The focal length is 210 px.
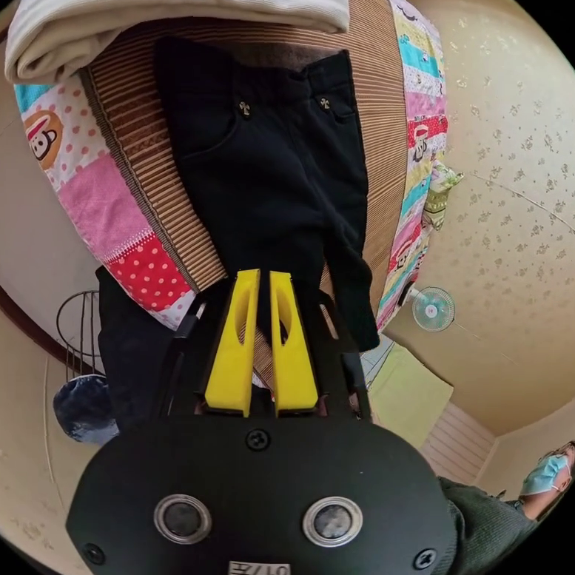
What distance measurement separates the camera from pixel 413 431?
181.9 centimetres

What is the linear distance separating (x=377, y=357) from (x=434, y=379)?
83.5 cm

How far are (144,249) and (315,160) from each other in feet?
0.995

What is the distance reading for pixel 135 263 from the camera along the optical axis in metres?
0.222

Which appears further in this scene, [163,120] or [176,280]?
[176,280]

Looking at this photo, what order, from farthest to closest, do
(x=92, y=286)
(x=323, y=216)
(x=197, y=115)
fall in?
(x=92, y=286), (x=323, y=216), (x=197, y=115)

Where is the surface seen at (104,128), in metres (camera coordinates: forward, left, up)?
(0.121, 0.187, 0.166)

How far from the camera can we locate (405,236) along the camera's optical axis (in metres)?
0.977

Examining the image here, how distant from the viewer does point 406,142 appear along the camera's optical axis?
551 millimetres

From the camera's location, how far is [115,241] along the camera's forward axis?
0.192 m

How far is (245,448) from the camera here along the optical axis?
46 mm

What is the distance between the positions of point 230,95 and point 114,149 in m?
0.141

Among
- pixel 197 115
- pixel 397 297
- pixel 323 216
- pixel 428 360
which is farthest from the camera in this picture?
pixel 428 360

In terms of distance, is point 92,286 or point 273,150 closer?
point 273,150

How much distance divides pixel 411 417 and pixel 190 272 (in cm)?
271.5

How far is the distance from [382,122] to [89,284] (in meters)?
1.165

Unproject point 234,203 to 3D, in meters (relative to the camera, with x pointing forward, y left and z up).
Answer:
(0.247, 0.066, 0.107)

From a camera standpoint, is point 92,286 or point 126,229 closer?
point 126,229

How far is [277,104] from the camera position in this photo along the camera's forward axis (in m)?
0.221

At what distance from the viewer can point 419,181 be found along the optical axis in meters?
0.804

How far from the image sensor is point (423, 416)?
188.7 cm

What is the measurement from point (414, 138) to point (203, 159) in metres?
0.804

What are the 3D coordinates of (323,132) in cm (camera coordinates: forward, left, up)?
(28.6, -6.5, 25.3)
